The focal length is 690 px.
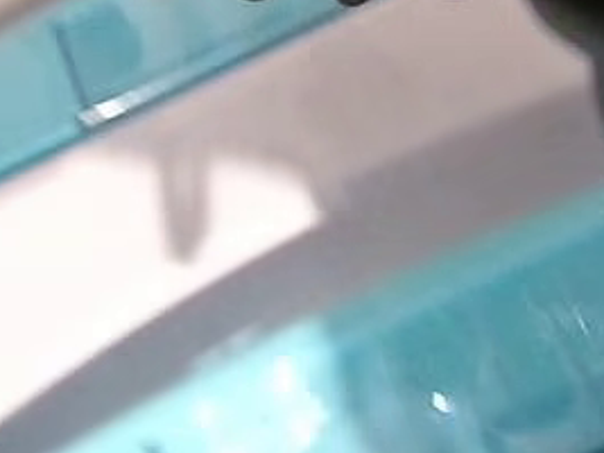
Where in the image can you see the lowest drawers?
[333,404]

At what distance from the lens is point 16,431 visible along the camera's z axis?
167 mm

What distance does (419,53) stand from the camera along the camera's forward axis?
0.181 m

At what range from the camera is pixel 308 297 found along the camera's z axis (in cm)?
16.3

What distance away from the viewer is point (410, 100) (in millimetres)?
177

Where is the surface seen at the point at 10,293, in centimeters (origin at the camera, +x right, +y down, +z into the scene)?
(-7.7, 1.8, 18.4)

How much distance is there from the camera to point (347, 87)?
0.600ft

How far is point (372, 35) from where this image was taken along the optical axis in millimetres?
187

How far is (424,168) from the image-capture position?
0.553ft

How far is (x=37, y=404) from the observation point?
16.9cm
